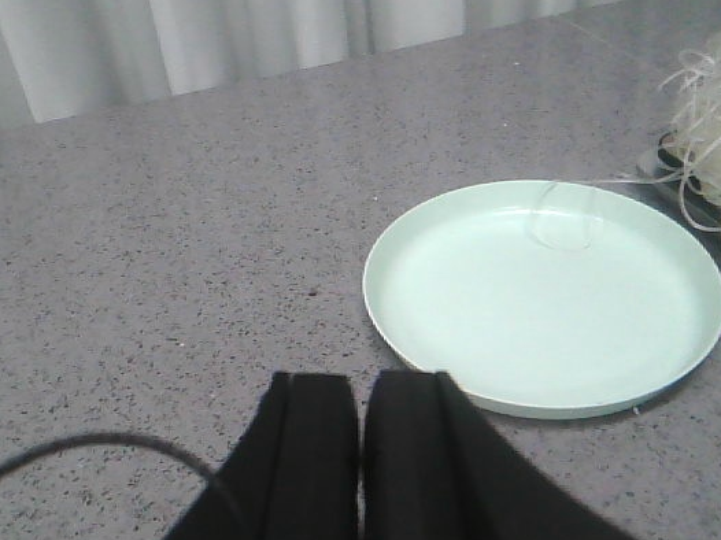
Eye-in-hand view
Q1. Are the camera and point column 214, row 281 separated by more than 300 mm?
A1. Yes

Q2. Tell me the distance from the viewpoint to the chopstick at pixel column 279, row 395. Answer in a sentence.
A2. The camera can't see the chopstick from here.

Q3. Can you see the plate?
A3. Yes

